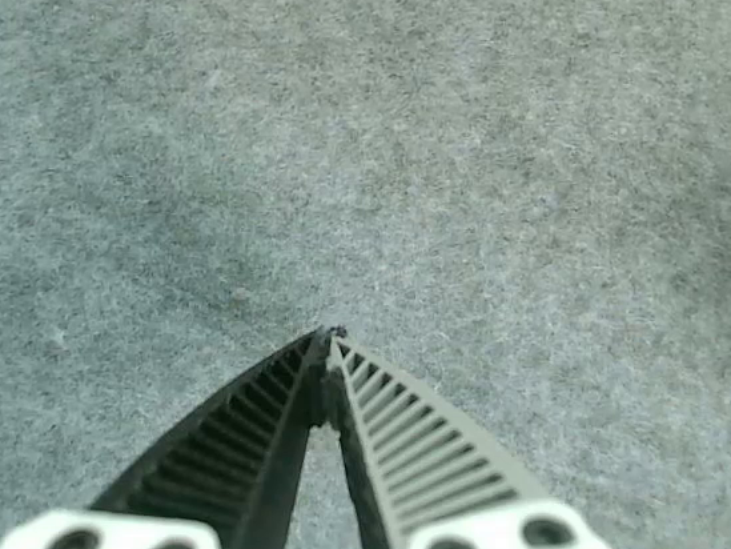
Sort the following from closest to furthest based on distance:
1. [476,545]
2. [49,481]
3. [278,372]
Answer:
[476,545], [278,372], [49,481]

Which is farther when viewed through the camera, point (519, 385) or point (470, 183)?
point (470, 183)

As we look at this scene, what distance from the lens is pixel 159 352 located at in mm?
191

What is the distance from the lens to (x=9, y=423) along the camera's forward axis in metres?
0.18

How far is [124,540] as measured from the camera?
0.07 metres

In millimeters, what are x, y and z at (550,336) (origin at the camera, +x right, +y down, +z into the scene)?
(62, 21, 205)

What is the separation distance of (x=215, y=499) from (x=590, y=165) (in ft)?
0.64

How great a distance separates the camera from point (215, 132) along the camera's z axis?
21.9 cm

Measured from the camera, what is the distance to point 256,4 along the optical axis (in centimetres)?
24.0

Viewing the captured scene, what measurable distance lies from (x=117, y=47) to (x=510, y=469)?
0.708 ft

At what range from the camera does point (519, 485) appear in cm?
8.2

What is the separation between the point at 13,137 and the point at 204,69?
0.07 meters

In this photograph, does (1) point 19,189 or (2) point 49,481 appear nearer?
(2) point 49,481

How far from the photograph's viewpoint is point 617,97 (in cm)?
24.1

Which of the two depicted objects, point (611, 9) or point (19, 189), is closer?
point (19, 189)

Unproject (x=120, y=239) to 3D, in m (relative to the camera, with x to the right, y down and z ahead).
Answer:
(-0.083, -0.012, 0.202)

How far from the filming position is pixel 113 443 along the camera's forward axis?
0.593 feet

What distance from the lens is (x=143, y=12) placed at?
0.767 ft

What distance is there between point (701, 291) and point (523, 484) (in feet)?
0.55

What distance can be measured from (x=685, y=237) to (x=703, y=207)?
0.02 metres

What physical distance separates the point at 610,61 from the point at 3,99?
0.772ft

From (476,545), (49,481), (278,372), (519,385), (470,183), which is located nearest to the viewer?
(476,545)

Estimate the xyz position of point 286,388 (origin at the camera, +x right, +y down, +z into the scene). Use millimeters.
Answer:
(-15, 21, 112)
